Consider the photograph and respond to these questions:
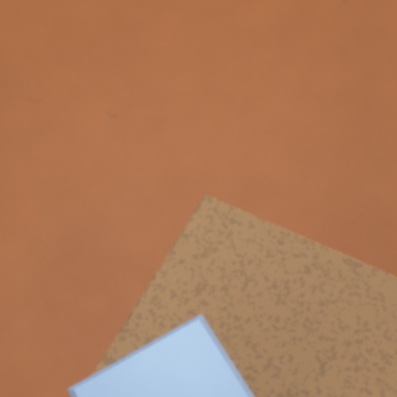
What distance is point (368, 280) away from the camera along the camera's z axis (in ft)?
0.65

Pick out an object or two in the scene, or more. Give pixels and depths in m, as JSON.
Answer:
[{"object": "box", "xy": [324, 385], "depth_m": 0.185}]

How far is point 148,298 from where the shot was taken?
0.20 metres

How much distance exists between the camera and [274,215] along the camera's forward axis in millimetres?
316

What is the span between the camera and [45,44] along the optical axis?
37.2 centimetres

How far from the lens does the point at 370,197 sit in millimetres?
317

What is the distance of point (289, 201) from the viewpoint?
0.32 metres

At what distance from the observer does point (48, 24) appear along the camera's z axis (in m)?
0.38
